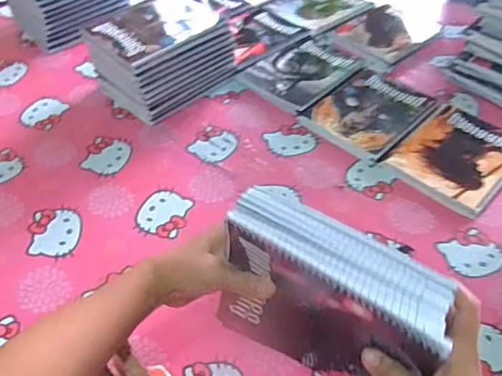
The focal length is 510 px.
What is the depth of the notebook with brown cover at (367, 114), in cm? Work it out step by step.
Edge pixels: (298, 119), (437, 103)
Actual size ≈ 23.6 cm
Size in the image = √((437 - 298)² + (119 - 103)²) = 140 px
Distance = focal length · actual size / size in the image = 510 · 23.6 / 140 = 86.0 cm
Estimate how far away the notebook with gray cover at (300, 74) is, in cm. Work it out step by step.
Edge pixels: (236, 78), (363, 63)
Actual size ≈ 23.4 cm
Size in the image = √((363 - 236)² + (78 - 63)²) = 128 px
Distance = focal length · actual size / size in the image = 510 · 23.4 / 128 = 93.2 cm
